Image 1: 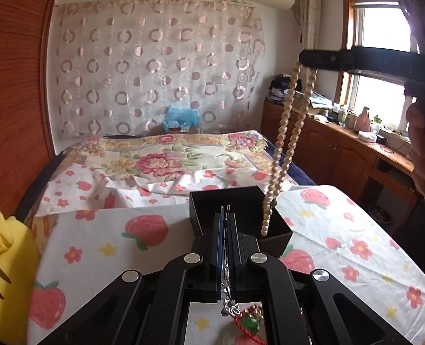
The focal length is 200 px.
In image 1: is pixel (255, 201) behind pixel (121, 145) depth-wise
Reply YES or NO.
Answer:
NO
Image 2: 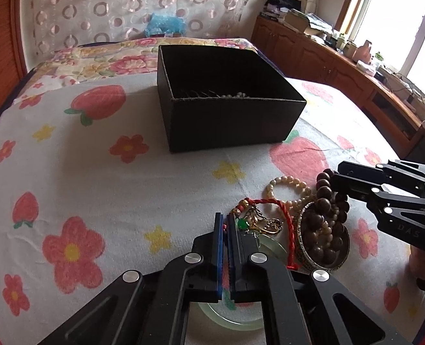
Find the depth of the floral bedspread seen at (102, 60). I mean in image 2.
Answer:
Approx. 85.3 cm
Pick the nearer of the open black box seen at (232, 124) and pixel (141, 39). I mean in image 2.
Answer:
The open black box seen at (232, 124)
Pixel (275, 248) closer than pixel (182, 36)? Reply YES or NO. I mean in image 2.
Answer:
YES
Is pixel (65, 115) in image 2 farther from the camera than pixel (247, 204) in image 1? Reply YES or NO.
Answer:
NO
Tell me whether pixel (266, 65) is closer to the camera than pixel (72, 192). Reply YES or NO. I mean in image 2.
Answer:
NO
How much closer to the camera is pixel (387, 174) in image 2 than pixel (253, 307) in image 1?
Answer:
5.4 cm
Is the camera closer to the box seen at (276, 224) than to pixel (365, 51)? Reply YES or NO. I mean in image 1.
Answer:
NO
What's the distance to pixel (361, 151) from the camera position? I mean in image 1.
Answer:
Approx. 111.7 cm
